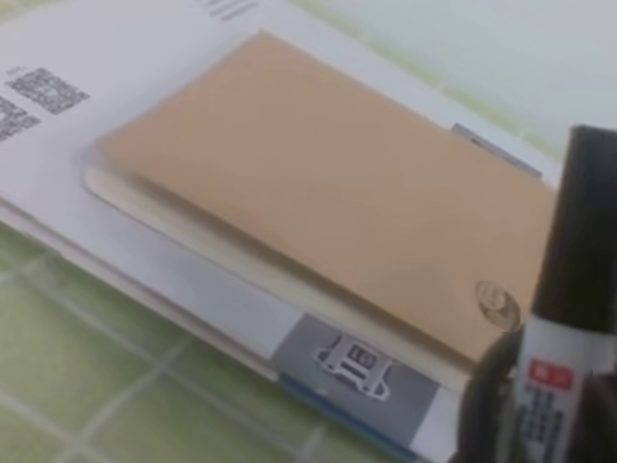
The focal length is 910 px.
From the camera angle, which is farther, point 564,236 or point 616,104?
point 616,104

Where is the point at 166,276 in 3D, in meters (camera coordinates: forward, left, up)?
(0.256, 0.039, -0.013)

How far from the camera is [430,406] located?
250 millimetres

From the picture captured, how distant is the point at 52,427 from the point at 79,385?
1.6 centimetres

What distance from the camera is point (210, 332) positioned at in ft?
0.819

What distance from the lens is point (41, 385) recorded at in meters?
0.233

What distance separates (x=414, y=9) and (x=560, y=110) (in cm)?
9.2

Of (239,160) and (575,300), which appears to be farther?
(239,160)

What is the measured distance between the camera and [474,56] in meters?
0.482

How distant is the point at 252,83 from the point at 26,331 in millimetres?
135

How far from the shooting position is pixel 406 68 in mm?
477

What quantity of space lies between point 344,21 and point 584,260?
1.258 ft

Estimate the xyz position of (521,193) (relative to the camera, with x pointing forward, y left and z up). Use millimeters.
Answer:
(351, -81, 14)

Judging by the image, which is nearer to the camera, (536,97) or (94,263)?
(94,263)

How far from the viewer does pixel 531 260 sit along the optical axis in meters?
0.314

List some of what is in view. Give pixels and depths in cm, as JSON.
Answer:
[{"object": "black-capped white marker", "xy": [580, 290], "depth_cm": 12.9}]

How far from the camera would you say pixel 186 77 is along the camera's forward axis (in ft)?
1.115

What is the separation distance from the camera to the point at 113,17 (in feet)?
1.183
